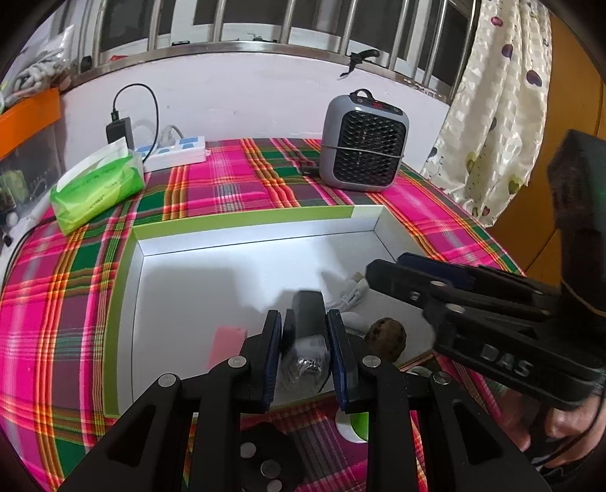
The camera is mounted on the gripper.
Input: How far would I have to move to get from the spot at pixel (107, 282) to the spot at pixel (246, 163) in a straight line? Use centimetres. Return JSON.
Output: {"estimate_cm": 27.0}
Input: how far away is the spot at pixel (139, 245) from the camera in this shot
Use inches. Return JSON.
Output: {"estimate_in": 6.6}
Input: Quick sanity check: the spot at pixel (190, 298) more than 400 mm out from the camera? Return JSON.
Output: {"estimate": false}
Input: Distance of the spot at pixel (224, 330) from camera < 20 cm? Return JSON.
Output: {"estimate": true}
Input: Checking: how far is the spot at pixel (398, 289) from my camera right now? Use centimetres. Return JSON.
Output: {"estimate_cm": 11.6}
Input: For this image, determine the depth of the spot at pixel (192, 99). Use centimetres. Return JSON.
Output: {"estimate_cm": 35.4}
